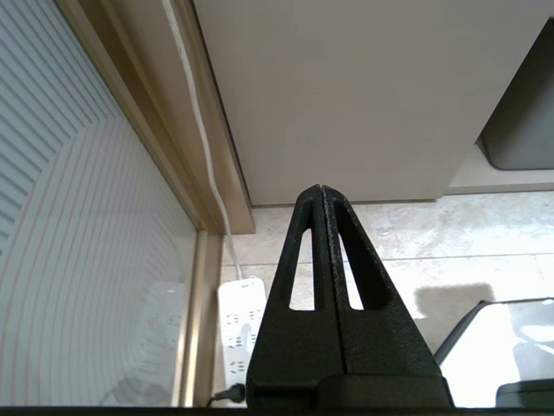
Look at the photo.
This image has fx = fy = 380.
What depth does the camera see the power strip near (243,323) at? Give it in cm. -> It's 70.8 centimetres away.
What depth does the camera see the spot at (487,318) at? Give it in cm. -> It's 45.8 centimetres away.
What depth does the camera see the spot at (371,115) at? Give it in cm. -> It's 57.7 centimetres away.
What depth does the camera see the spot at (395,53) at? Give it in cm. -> It's 47.4 centimetres away.
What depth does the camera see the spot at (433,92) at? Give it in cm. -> It's 53.4 centimetres away.
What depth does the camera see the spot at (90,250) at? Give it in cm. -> It's 35.6 centimetres away.
